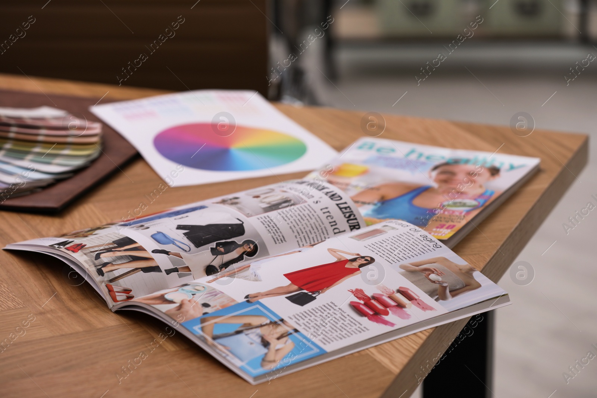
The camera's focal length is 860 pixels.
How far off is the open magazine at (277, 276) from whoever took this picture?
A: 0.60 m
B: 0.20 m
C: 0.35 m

A

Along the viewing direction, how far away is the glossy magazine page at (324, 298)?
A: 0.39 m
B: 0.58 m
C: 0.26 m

B

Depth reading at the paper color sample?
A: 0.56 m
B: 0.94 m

B

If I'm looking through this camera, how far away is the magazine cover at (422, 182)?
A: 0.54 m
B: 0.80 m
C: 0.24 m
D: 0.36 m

B

